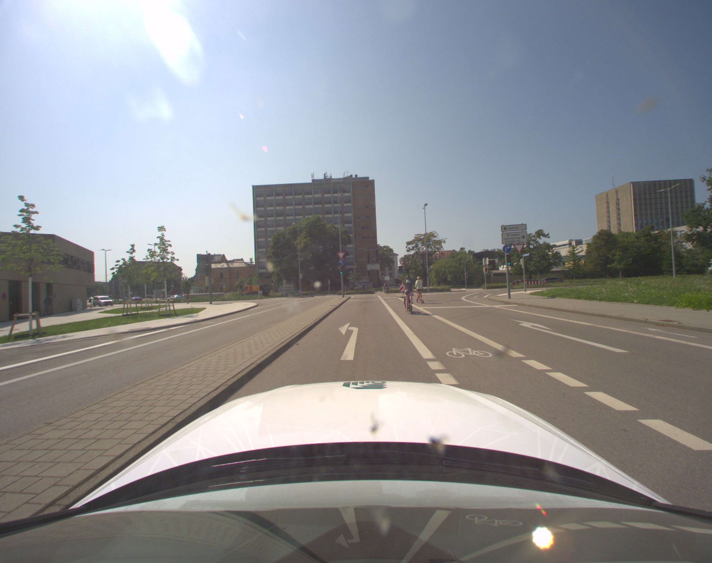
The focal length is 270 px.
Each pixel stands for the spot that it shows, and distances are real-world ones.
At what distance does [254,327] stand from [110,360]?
13.8 ft

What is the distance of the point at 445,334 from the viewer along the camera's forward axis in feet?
24.8

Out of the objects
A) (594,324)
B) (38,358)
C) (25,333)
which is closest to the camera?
(38,358)

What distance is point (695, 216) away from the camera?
59000 mm

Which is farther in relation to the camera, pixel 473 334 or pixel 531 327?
pixel 531 327

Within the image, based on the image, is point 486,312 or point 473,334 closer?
point 473,334

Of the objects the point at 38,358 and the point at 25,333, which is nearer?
the point at 38,358

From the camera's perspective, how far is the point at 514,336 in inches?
281

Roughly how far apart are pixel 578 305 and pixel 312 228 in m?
58.5

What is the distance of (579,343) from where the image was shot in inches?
245

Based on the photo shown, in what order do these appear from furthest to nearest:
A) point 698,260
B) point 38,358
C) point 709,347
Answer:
point 698,260, point 38,358, point 709,347

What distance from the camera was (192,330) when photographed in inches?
406

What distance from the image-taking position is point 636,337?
6757 millimetres

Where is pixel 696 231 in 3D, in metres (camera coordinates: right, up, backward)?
(72.01, 10.32, -57.16)

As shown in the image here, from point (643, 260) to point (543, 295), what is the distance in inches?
2599

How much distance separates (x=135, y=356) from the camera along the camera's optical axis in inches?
252

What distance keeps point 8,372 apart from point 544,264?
196 feet

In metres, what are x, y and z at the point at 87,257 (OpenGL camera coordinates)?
(-35.04, 2.88, -34.13)

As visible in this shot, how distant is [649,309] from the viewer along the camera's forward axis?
10426mm

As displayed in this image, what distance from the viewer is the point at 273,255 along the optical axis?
214ft

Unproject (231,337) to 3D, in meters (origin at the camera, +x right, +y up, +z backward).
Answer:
(-3.77, -1.68, -7.78)

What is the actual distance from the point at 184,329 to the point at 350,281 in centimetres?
5506

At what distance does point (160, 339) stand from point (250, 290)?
5374 centimetres
